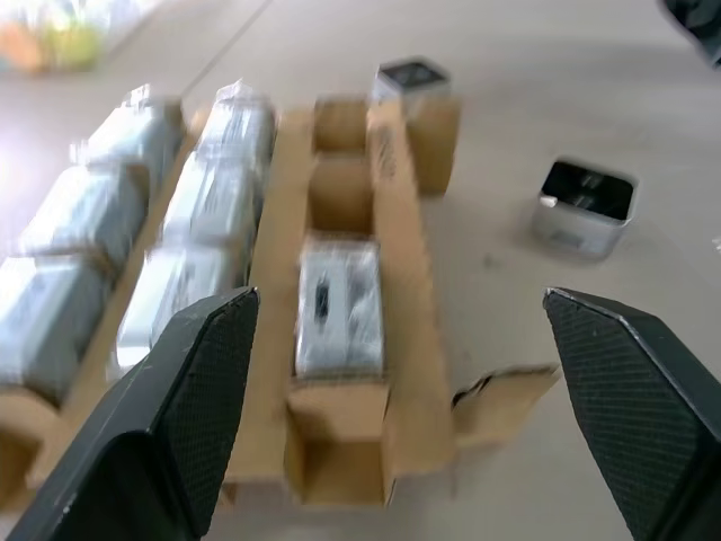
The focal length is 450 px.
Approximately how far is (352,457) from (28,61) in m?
0.397

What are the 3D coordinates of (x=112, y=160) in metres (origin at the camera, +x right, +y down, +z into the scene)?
(-0.097, -0.044, 0.172)

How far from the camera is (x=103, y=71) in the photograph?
34.7 centimetres

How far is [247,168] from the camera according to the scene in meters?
0.168

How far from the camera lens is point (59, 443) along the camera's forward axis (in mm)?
112

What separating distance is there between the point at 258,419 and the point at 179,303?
39 millimetres

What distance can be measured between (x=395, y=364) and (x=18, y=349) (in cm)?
10.0

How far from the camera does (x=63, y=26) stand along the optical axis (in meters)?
0.325

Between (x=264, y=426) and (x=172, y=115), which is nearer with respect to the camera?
(x=264, y=426)

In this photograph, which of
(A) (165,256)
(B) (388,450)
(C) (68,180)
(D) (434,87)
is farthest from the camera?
(D) (434,87)

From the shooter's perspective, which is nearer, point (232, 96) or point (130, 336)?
point (130, 336)

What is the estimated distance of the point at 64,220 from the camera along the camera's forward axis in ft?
0.487

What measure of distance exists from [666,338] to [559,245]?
144mm

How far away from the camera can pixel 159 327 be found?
0.384 feet

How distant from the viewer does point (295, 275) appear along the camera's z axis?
14.7cm

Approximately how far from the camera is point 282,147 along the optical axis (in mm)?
201

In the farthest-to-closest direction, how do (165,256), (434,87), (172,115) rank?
(434,87), (172,115), (165,256)

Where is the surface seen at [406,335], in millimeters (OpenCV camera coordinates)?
(13, 18, 129)

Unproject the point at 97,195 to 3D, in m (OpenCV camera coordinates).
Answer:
(-0.094, -0.028, 0.157)

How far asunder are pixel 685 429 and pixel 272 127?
18.9cm

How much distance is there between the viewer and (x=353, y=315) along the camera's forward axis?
0.120 meters

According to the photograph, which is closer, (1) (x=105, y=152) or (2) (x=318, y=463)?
(2) (x=318, y=463)

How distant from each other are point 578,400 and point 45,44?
1.386 ft
